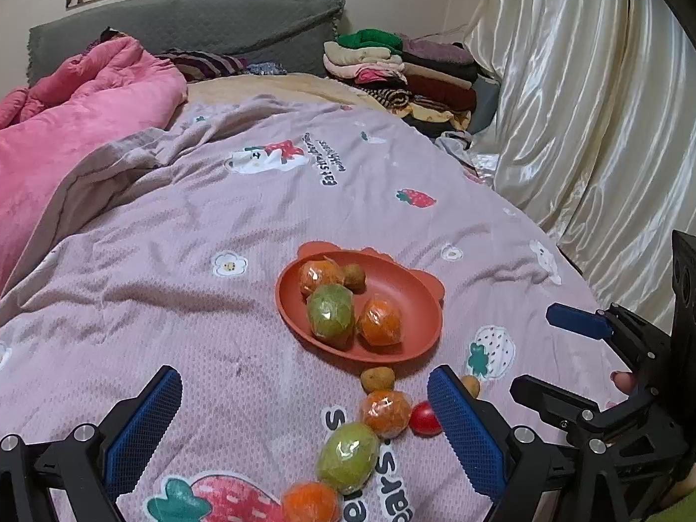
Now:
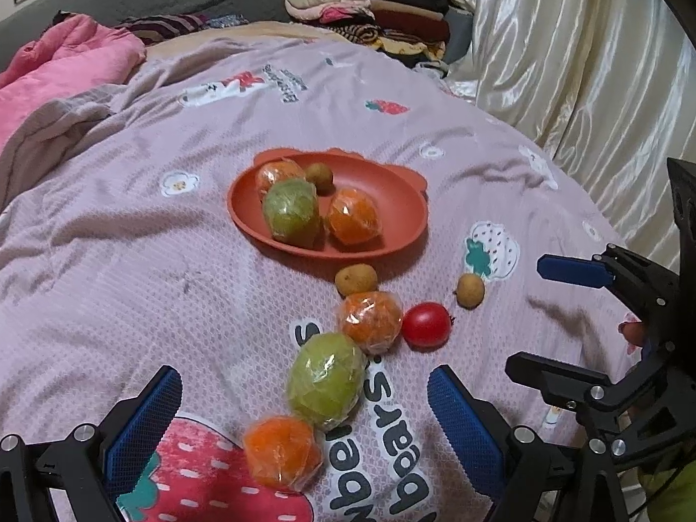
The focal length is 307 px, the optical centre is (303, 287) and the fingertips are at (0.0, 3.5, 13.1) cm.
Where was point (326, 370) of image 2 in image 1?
[351, 452]
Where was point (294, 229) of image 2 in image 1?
[333, 333]
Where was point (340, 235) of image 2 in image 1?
[368, 338]
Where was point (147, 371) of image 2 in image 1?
[205, 438]
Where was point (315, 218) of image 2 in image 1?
[351, 324]
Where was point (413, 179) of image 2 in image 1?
[434, 287]
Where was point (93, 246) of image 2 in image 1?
[146, 310]
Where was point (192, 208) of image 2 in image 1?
[244, 296]
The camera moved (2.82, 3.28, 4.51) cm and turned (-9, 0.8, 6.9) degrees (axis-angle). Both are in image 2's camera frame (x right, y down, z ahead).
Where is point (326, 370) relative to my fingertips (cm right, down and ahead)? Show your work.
In image 1: (351, 452)
Lens distortion: too large to triangulate
Depth: about 14.3 cm
Right of the camera = (x - centre x) * depth / focal length = (326 - 303) * 14.3 / 307 = 1.1 cm
Down from the camera = (y - centre y) * depth / focal length = (370 - 287) * 14.3 / 307 = 3.9 cm
From the fingertips = (right, down, depth) - fingertips = (1.1, 3.9, 14.3) - (0.0, 3.5, 13.1) = (1.1, 0.4, 1.2) cm
Between the fingers? maybe
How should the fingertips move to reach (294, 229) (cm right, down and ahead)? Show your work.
In image 1: (333, 333)
Lens distortion: small
Without the rotation = (333, 333) rotated by (9, -0.8, -6.9) degrees = (331, 281)
Parallax in y = 281 - 229 = 52 px
Pixels from centre = 281 - 287 = -6 px
Depth = (focal length * move down - pixels from centre * move ahead) / parallax = (307 * 3.28 - (-6) * 4.51) / 52 = (1006.96 - (-27.06)) / 52 = 1034.02 / 52 = 19.9 cm
Right of the camera = (x - centre x) * depth / focal length = (294 - 303) * 19.9 / 307 = -0.6 cm
Down from the camera = (y - centre y) * depth / focal length = (229 - 287) * 19.9 / 307 = -3.8 cm
From the fingertips = (right, down, depth) - fingertips = (-0.6, -3.8, 19.9) - (0.0, 3.5, 13.1) = (-0.6, -7.3, 6.8) cm
Between the fingers? no
